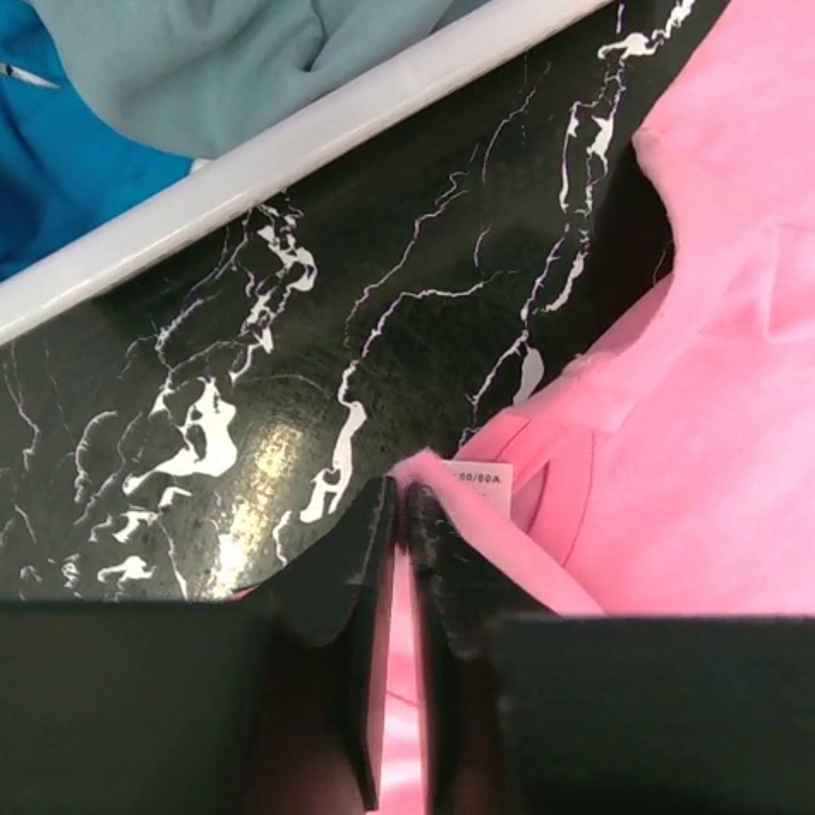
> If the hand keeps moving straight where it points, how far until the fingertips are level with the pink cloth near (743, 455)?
Around 7.6 centimetres.
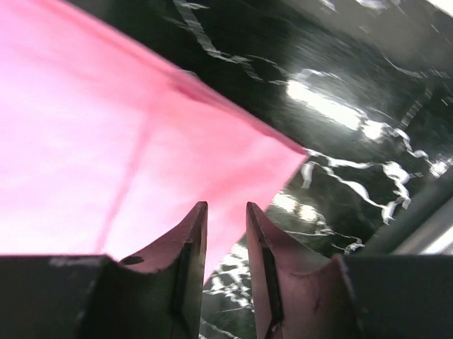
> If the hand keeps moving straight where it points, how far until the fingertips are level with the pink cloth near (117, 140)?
Around 7.8 centimetres.
